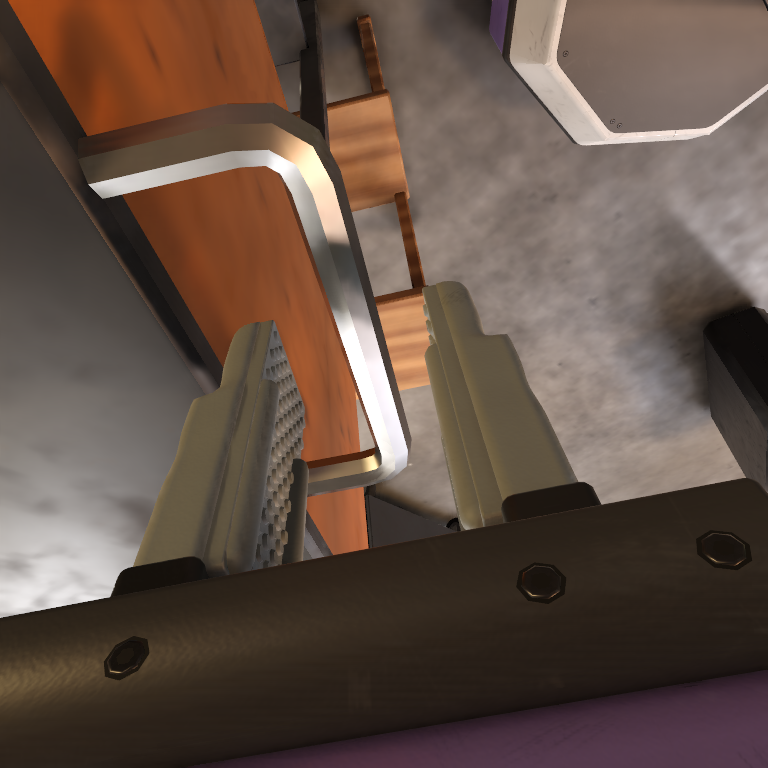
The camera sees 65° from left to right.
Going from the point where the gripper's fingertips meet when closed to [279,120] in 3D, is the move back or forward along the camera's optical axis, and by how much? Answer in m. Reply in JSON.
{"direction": "back", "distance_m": 0.042}

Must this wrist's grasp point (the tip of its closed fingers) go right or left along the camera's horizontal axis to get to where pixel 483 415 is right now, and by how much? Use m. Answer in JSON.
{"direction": "right", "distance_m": 0.022}

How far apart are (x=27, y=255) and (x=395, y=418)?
3.97 inches

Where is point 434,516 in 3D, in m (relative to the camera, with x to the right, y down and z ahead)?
(0.199, 0.523, 2.382)

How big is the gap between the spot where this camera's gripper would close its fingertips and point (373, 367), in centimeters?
0.8

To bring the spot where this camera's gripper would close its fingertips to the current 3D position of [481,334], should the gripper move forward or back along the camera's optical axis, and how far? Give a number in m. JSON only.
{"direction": "back", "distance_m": 0.033}

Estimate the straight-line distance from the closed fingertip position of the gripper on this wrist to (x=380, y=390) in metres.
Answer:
0.02

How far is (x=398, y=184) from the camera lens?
991 mm

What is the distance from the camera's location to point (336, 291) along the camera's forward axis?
13.9 cm

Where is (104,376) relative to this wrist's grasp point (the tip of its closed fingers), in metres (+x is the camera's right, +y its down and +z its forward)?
(-0.064, 0.007, -0.003)

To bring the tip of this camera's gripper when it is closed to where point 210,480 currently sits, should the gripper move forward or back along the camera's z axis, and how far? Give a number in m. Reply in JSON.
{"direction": "back", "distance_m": 0.055}

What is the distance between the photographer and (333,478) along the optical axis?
0.656ft

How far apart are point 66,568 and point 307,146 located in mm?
188

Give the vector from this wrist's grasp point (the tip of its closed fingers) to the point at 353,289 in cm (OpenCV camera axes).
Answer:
(-0.1, -1.3, -1.4)

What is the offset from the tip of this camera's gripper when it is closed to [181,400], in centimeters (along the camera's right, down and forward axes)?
(-4.8, 1.3, 0.7)

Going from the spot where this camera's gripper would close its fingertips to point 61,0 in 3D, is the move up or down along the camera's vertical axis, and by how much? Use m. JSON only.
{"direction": "up", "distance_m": 0.072}

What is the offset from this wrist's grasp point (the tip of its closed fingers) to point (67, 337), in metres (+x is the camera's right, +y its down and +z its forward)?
(-0.067, -0.002, -0.013)

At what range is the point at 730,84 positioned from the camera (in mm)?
928

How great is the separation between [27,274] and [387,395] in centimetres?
9.1

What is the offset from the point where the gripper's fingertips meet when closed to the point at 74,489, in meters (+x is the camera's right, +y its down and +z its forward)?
(-0.089, 0.041, 0.033)
